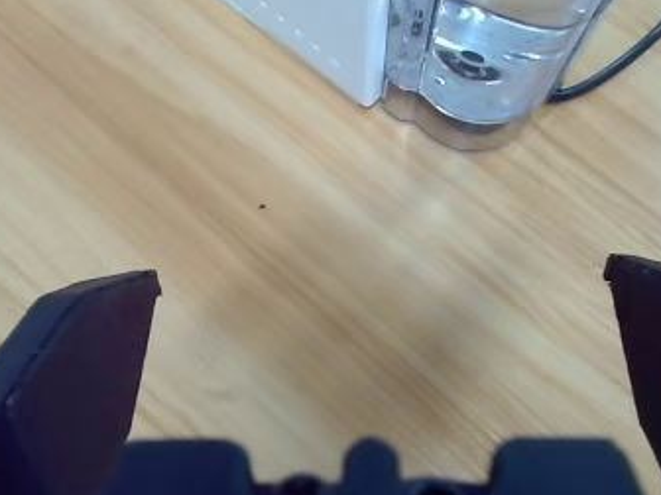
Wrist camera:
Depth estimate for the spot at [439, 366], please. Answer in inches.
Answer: 10.2 inches
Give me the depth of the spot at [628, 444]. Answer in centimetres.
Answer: 24.4 centimetres
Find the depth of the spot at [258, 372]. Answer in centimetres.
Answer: 26.0 centimetres
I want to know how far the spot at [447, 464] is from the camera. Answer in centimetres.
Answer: 24.3 centimetres
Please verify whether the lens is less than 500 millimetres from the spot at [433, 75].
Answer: yep
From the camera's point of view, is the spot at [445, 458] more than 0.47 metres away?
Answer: nope
